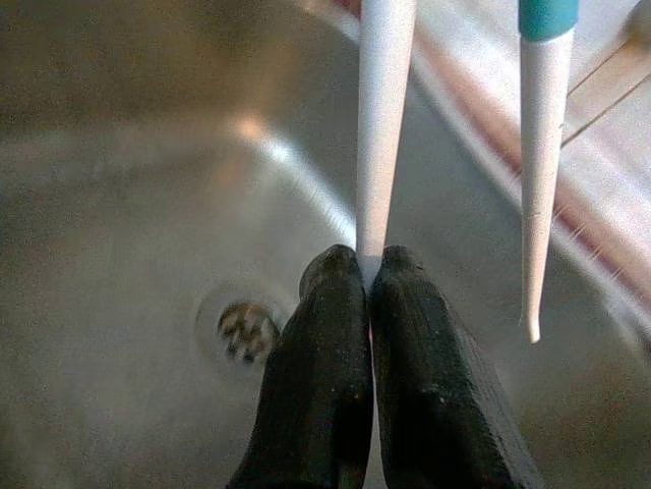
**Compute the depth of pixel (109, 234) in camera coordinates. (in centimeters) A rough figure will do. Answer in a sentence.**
From the viewpoint of this photo, pixel (109, 234) is 29cm away.

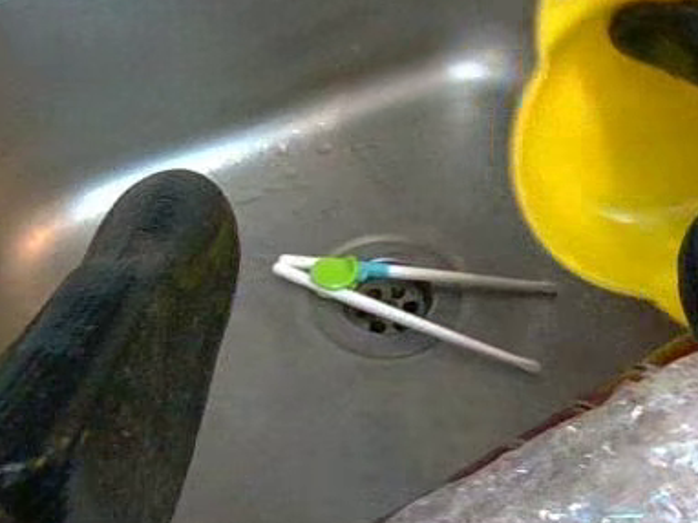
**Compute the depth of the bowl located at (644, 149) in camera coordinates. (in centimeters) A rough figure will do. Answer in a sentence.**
From the viewpoint of this photo, the bowl located at (644, 149) is 25cm away.

